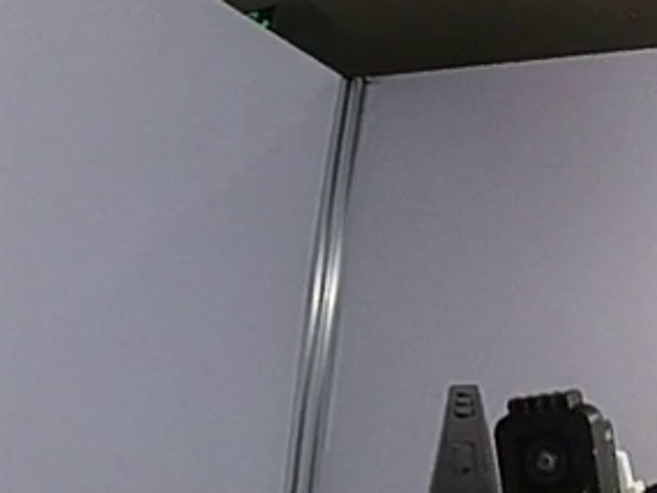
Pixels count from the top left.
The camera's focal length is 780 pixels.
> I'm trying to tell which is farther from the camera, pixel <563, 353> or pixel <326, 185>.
Pixel <326, 185>.
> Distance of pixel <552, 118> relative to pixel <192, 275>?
454mm.
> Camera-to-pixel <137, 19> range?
796mm.
